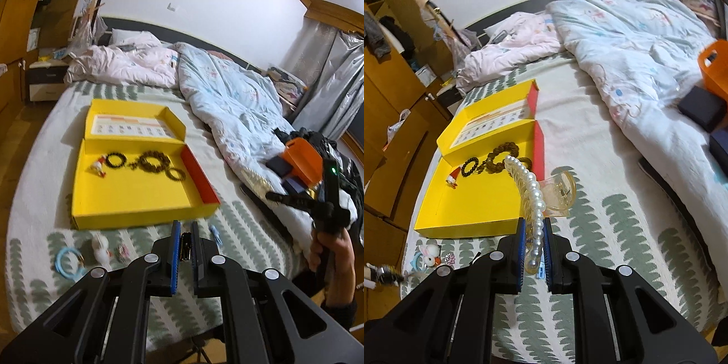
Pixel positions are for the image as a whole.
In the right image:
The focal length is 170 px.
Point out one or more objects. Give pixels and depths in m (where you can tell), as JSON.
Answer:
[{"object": "yellow box", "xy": [469, 202], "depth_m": 0.388}, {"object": "watch", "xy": [384, 274]}]

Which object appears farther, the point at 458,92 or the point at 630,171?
the point at 458,92

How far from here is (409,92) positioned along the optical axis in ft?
3.41

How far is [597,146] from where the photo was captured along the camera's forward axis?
36.1 cm

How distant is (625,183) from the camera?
0.30 m

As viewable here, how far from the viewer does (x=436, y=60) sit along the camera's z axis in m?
1.24

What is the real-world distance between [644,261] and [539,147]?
0.958 ft

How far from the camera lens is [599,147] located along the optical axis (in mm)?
358

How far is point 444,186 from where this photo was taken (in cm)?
46.7

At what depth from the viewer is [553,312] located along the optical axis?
8.45 inches

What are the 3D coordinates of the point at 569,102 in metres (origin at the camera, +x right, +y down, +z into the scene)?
(0.072, -0.232, 0.473)

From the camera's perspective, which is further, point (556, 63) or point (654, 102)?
point (556, 63)

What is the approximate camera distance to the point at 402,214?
852mm

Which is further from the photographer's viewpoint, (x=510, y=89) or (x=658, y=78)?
(x=510, y=89)

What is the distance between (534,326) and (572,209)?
0.22 meters

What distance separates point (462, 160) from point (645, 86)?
0.56 m

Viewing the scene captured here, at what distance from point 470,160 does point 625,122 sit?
0.43 m

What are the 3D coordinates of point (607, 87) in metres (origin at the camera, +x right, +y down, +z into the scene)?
(0.165, -0.247, 0.388)
